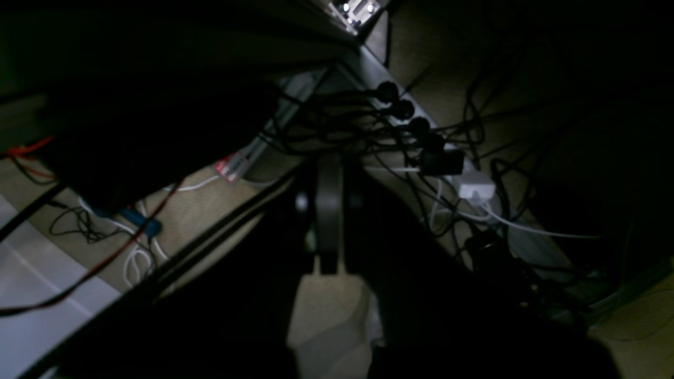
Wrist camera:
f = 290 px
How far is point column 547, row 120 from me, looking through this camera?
about 64.5 cm
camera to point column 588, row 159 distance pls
about 65.2 cm
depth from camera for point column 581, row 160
about 65.6 cm
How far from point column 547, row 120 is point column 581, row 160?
about 12.5 cm
